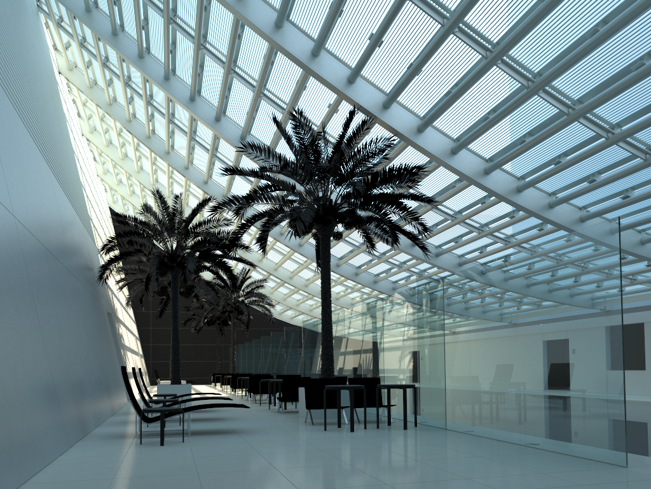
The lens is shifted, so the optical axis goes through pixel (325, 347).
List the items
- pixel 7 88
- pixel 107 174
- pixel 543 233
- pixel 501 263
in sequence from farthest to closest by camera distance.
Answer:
pixel 107 174, pixel 543 233, pixel 7 88, pixel 501 263

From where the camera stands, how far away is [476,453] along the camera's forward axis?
22.5 feet

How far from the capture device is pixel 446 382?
9.55 metres

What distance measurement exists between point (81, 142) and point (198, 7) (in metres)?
15.1

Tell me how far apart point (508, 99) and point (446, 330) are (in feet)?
17.1

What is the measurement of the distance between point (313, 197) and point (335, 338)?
4.62m

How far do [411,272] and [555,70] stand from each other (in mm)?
13306

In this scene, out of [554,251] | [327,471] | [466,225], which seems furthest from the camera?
[466,225]

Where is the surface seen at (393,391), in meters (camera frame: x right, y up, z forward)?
(1.45, -0.92, 11.80)

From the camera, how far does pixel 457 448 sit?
24.0ft

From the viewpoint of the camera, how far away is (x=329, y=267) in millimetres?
12633

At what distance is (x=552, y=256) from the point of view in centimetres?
691

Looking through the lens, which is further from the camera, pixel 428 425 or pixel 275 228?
pixel 275 228

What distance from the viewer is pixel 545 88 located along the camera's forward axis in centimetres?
1022

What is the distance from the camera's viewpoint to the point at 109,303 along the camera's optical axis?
20560 millimetres

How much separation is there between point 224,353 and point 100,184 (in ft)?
47.0

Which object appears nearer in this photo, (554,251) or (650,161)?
(554,251)

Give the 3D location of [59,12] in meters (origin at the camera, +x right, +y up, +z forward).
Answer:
(-9.18, 11.55, 19.12)

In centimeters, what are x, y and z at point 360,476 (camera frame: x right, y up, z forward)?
(34, -127, 548)

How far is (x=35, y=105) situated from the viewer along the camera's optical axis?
1254 centimetres

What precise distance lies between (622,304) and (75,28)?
19.9 m

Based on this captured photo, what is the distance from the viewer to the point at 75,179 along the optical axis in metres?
18.6

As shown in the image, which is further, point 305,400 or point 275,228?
point 275,228
